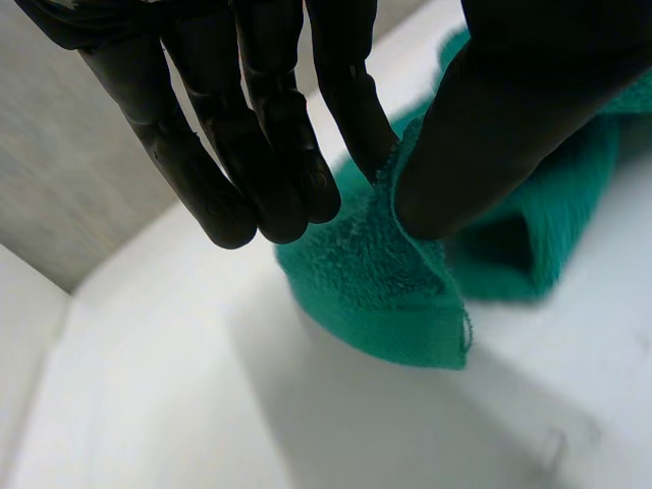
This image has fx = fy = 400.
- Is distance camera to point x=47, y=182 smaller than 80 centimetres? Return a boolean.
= True
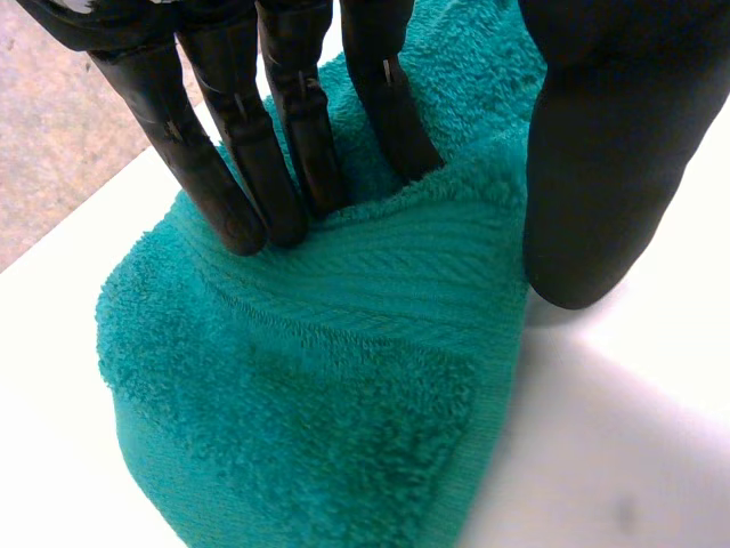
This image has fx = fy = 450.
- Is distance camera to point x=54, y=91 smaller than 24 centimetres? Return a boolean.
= False
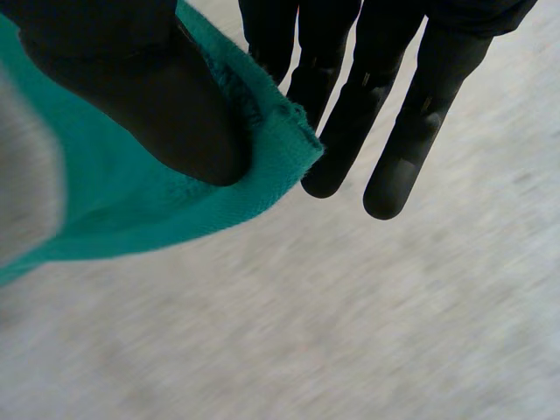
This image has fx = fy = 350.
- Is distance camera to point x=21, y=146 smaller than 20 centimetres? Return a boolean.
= False
